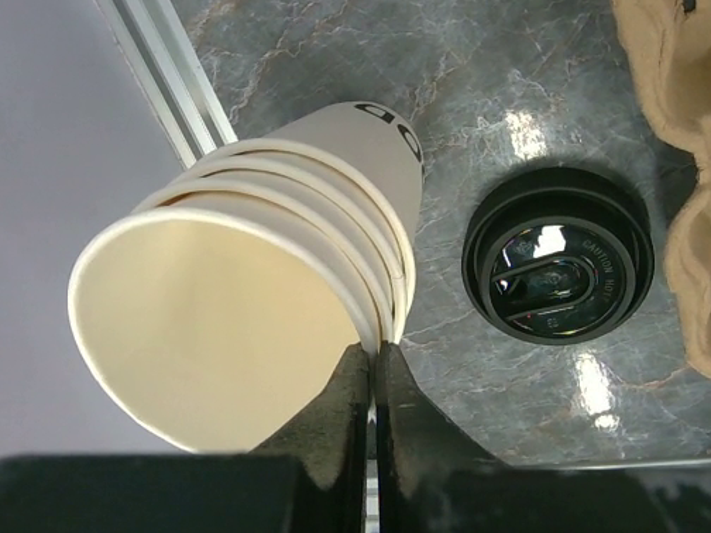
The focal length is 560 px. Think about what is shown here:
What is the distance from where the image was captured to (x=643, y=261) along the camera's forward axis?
24.8 centimetres

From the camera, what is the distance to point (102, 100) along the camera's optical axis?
31.5 centimetres

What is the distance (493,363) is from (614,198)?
12.7 centimetres

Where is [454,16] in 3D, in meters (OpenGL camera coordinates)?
(0.043, 0.108, -0.239)

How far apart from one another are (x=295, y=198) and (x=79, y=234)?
193mm

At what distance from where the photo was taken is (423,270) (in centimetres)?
30.8

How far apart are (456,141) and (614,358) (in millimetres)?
151

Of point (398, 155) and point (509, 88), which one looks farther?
point (509, 88)

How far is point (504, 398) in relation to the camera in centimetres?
33.7

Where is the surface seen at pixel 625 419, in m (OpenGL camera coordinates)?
(0.161, -0.091, -0.319)

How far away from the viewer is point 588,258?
244mm

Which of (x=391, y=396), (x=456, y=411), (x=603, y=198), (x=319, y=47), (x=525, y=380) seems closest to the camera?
(x=391, y=396)

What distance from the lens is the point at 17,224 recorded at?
0.263 m

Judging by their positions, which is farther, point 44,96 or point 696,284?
point 44,96

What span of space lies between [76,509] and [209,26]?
0.279 metres

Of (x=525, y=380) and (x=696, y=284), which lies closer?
(x=696, y=284)

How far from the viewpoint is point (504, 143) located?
0.853 feet

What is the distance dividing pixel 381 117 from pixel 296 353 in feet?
0.367

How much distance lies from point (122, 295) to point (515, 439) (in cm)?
27.3

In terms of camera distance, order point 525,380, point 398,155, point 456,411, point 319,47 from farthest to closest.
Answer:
point 456,411 → point 525,380 → point 319,47 → point 398,155

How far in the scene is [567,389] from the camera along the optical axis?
320 millimetres

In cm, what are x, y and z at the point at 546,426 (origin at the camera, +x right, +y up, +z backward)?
(12.0, -10.1, -33.9)

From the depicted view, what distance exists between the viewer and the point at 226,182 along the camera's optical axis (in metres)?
0.145
